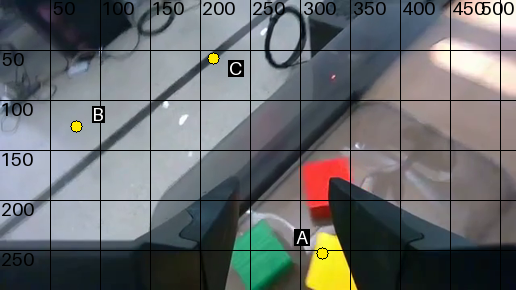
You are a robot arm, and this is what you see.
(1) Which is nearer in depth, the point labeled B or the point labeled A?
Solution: point labeled A
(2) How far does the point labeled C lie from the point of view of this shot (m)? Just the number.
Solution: 1.55
